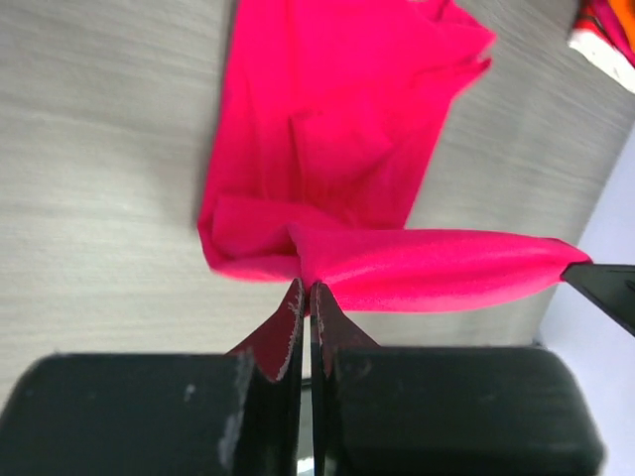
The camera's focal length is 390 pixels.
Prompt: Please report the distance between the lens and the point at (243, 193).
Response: 30.7 cm

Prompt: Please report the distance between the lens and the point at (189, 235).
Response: 30.3 cm

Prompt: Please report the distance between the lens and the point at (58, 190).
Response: 24.8 cm

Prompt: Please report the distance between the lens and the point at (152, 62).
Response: 24.9 cm

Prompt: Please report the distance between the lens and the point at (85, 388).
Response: 3.2 cm

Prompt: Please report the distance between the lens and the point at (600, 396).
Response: 65.5 cm

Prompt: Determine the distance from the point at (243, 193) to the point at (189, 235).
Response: 5.3 cm

